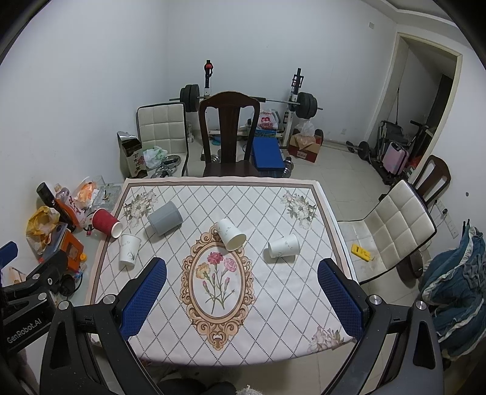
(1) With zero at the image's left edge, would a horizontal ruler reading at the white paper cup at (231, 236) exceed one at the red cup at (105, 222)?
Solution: yes
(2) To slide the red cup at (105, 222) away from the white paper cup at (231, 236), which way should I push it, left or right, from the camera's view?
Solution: left
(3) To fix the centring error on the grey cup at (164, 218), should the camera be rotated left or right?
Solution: left
